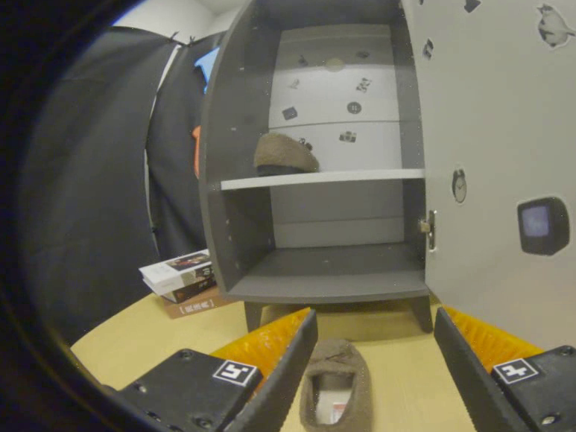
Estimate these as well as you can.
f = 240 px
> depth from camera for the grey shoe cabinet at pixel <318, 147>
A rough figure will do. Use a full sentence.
In this image, the depth of the grey shoe cabinet at pixel <318, 147> is roughly 23 inches.
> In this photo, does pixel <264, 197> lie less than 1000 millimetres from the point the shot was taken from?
yep
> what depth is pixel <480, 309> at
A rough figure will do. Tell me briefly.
Pixel <480, 309> sits 6 inches from the camera.
